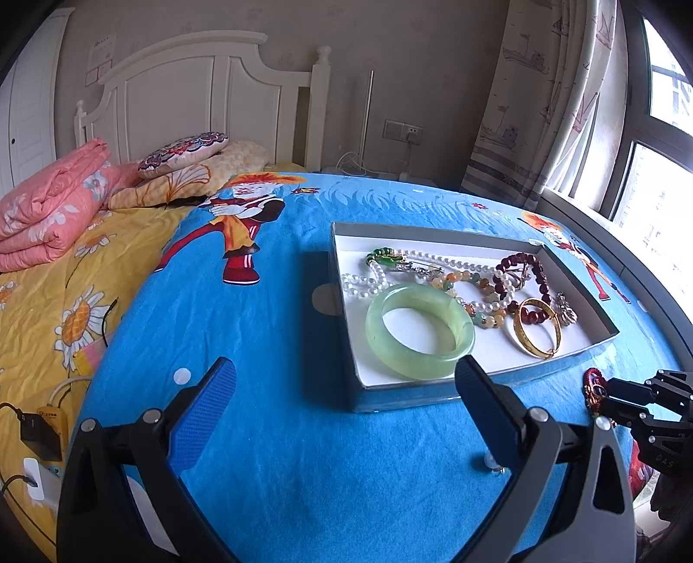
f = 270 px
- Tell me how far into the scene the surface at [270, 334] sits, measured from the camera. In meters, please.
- approximately 0.175m
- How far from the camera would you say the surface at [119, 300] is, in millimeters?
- approximately 361mm
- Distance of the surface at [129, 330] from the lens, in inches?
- approximately 6.0in
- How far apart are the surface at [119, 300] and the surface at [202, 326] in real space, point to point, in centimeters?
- approximately 36.8cm
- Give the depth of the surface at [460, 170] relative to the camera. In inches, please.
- approximately 44.1in
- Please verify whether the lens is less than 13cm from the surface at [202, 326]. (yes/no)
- no
